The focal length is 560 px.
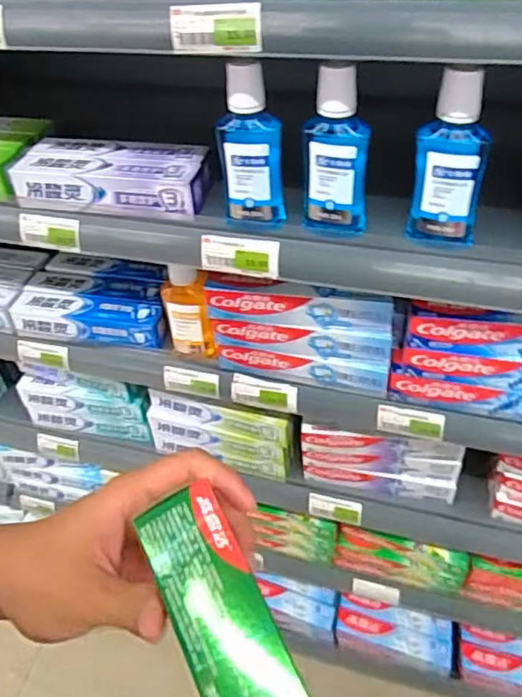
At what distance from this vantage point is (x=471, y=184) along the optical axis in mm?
505

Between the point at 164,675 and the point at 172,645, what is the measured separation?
5.2 cm

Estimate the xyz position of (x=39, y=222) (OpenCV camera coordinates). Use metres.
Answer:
(-0.268, -0.159, 0.661)

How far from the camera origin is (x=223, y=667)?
11.86 inches

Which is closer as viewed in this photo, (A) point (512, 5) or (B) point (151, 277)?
(A) point (512, 5)

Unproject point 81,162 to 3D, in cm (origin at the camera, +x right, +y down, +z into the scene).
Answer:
(-21.4, -22.5, 63.0)

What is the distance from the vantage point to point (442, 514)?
92.6 centimetres

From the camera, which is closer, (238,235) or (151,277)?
(238,235)

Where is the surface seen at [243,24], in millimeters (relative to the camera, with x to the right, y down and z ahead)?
(-15, -278, 425)

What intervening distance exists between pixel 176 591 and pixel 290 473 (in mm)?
663

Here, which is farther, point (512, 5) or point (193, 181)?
point (193, 181)

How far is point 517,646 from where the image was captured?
114.7 centimetres

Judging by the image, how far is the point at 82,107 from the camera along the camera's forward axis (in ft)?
3.075

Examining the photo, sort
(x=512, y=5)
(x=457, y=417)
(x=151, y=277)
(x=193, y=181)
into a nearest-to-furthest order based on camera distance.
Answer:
(x=512, y=5), (x=193, y=181), (x=457, y=417), (x=151, y=277)

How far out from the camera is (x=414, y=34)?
0.400 metres

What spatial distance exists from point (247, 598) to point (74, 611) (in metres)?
0.093

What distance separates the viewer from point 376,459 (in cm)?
88.5

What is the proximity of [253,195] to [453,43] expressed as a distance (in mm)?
249

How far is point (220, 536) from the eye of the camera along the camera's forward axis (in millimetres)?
319

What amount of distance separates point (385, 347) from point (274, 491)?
1.271 ft

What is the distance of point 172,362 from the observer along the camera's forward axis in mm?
817

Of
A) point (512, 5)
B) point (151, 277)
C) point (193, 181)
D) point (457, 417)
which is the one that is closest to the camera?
point (512, 5)

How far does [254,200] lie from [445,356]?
0.944ft
